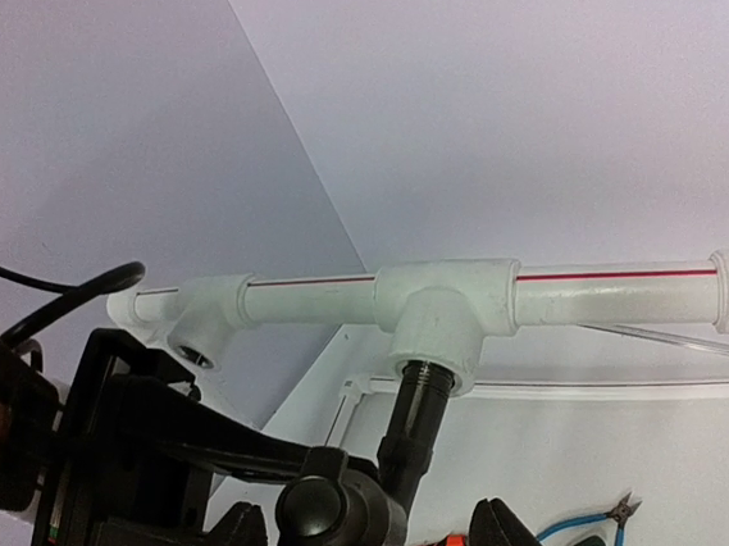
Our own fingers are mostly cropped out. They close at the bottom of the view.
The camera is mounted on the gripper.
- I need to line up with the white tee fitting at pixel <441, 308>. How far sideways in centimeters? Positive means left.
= -2.9
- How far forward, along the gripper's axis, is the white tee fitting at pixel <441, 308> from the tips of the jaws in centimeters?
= 9.4
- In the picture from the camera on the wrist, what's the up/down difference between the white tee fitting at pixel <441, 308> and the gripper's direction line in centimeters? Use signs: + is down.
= -0.8
